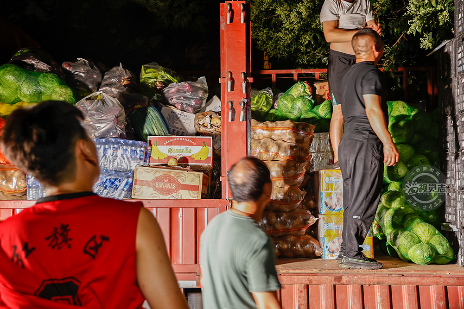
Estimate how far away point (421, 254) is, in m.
3.64
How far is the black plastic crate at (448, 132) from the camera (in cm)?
420.7
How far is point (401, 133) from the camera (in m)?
4.62
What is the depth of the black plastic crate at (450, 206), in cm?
401.2
